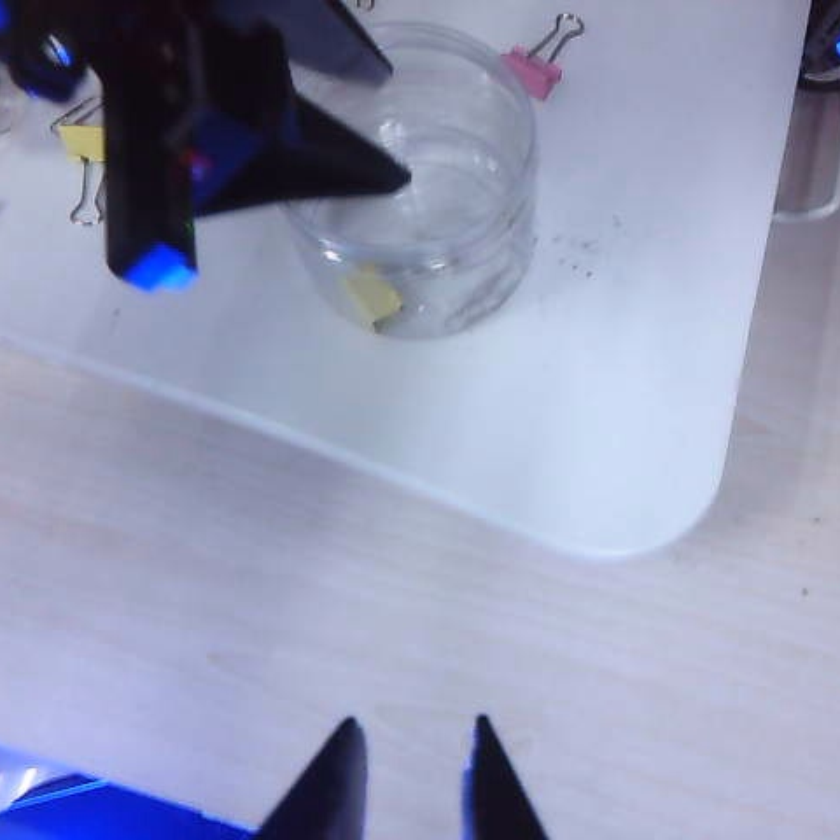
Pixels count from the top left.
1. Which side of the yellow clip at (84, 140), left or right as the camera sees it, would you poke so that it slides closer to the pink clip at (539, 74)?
Left.
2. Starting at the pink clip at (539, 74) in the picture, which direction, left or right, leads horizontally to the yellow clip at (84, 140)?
Left.
